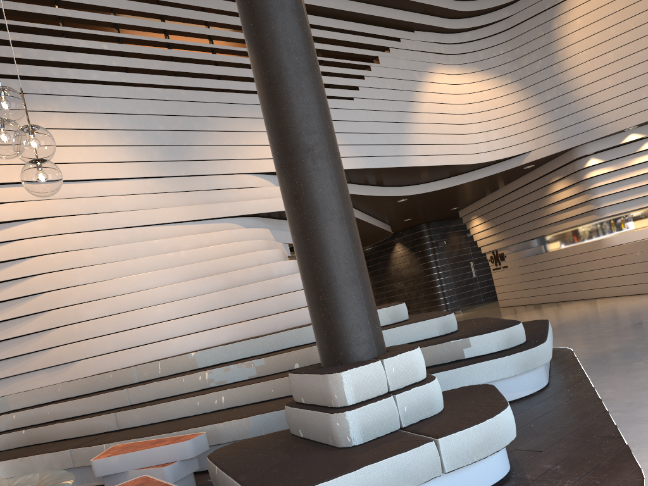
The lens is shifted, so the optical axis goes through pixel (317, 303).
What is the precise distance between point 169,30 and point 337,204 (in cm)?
496

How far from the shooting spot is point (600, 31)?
29.3 ft

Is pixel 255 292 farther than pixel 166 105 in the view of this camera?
No

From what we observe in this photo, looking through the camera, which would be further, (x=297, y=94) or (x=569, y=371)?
(x=569, y=371)

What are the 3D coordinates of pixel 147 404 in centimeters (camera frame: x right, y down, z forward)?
(-152, 91, 498)

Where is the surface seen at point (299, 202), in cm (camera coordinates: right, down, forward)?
(-10, -54, 300)

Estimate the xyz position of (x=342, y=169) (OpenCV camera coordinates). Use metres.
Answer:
(0.14, -0.74, 3.08)

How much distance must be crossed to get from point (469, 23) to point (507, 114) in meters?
1.72

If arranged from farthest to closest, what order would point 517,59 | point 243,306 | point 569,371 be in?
point 517,59 > point 243,306 > point 569,371

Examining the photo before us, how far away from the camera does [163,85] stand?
21.3 ft

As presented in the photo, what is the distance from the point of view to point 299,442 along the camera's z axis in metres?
3.02

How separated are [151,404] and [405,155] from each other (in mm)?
5809

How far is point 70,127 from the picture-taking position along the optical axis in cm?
575

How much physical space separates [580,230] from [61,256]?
9639 millimetres

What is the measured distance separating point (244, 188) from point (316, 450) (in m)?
4.75

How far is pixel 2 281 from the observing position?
17.6ft

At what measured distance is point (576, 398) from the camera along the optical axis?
3938 mm

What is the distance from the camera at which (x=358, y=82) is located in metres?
8.38

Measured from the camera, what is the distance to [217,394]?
4753 mm

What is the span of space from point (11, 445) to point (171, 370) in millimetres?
1819

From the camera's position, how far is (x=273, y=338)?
202 inches

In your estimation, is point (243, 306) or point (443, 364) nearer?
point (443, 364)

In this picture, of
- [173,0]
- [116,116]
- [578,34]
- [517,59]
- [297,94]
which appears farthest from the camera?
[517,59]
